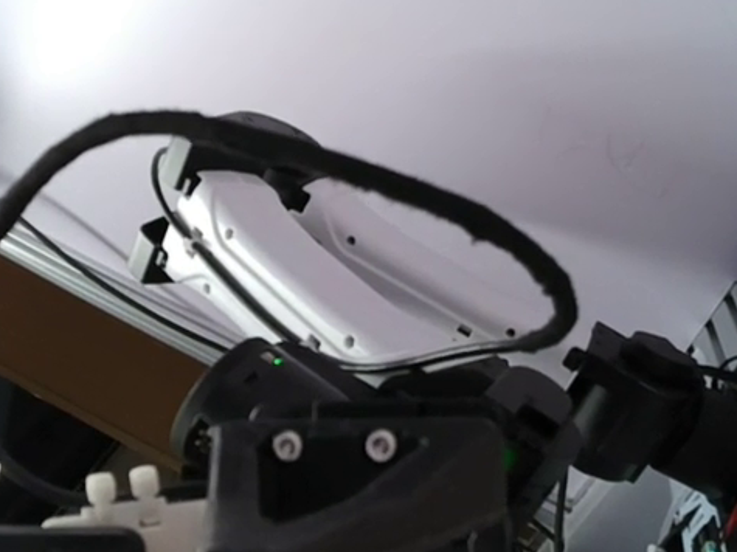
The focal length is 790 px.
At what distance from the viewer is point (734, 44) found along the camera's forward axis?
0.57 m

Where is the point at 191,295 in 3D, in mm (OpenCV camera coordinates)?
(-169, 18, 748)

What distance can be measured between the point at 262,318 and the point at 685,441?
0.26m

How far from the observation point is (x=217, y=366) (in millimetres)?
279

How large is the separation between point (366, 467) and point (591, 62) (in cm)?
51.5

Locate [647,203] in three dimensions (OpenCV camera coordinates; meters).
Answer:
(0.234, -0.061, 0.643)

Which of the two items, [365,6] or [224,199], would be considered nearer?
[224,199]

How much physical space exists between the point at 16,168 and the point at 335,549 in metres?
0.75

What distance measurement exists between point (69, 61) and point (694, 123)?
0.55 meters

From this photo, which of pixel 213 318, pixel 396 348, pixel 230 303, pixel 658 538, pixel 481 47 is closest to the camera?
pixel 396 348

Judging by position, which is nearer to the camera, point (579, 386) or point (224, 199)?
point (224, 199)

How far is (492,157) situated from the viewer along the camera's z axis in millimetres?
657

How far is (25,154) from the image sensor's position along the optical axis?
75.2cm

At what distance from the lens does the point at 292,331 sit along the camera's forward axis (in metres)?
0.38

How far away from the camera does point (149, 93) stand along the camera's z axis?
695 millimetres

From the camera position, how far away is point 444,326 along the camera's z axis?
45.5 cm

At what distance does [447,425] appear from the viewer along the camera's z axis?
167 mm

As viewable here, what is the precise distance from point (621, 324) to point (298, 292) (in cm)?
42.7

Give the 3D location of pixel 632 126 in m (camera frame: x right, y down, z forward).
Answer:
(0.213, -0.121, 0.618)

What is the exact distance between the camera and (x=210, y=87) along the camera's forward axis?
26.83 inches

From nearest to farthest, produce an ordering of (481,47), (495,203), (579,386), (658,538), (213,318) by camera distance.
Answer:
(579,386), (658,538), (481,47), (495,203), (213,318)

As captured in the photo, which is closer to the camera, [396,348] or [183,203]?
[396,348]

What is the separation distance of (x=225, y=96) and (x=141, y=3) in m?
0.11
